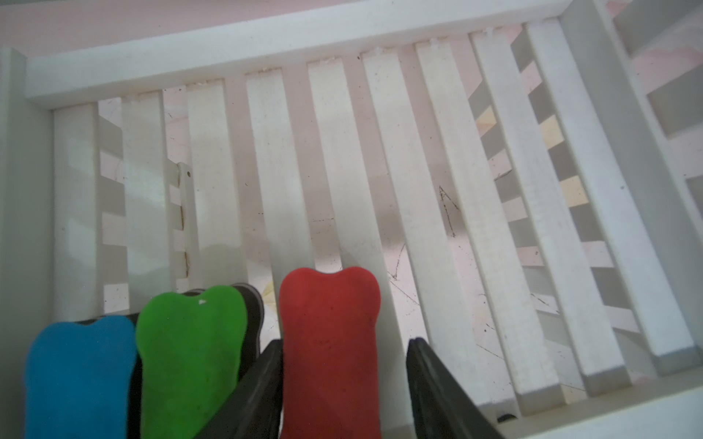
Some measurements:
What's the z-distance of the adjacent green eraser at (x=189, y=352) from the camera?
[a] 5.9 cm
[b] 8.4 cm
[b]
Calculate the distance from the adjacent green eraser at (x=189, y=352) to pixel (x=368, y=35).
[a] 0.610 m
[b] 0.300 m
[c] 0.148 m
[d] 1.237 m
[c]
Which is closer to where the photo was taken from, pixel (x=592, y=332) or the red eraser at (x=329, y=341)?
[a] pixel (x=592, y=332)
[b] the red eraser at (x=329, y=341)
[b]
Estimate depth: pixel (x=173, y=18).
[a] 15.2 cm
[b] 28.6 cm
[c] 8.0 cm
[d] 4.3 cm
[b]
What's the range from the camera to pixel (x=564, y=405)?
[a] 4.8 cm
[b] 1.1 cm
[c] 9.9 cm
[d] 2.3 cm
[c]
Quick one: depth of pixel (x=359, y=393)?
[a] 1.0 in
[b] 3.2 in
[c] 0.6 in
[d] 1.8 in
[b]
